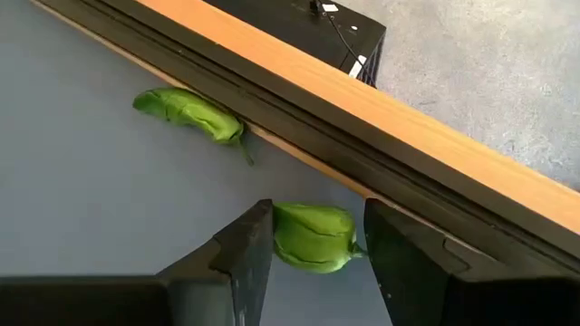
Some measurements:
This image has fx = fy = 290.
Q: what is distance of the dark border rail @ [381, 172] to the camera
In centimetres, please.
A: Roughly 9.8 centimetres from the viewpoint.
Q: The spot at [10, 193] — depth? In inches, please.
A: About 5.2 inches.
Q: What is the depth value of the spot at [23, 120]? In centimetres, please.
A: About 13.2 centimetres.
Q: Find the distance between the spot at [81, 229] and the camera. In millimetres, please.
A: It's roughly 126 millimetres from the lens.
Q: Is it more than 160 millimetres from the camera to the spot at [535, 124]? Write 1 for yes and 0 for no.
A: 1
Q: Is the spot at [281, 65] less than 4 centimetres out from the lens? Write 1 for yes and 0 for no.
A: 0
